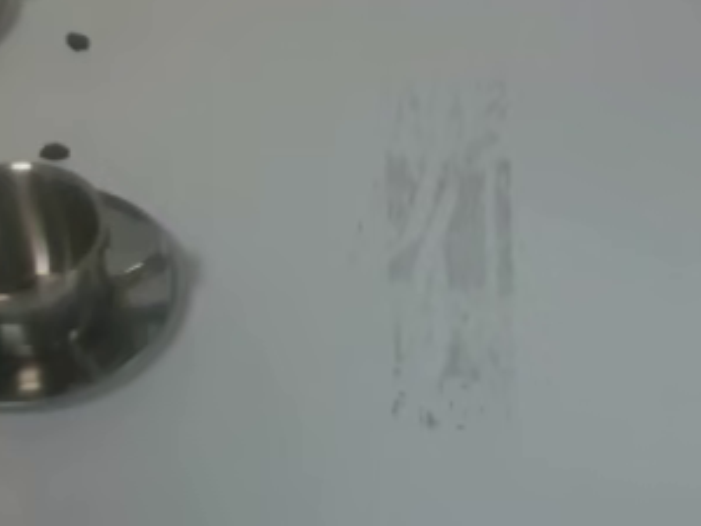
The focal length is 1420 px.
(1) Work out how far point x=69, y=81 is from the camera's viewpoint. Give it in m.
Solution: Roughly 0.533 meters
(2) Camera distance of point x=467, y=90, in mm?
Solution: Roughly 526 millimeters
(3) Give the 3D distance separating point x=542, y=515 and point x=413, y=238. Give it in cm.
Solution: Roughly 11.5 centimeters
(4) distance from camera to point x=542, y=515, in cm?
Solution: Roughly 40.2 centimeters
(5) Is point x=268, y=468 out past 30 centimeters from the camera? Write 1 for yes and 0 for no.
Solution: 1
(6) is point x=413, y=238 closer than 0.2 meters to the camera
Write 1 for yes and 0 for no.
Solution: 0
